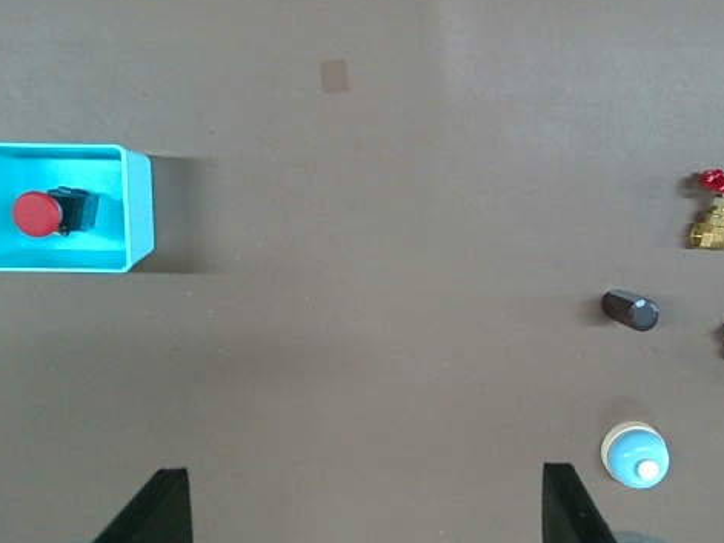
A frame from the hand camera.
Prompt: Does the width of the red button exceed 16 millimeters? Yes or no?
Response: Yes

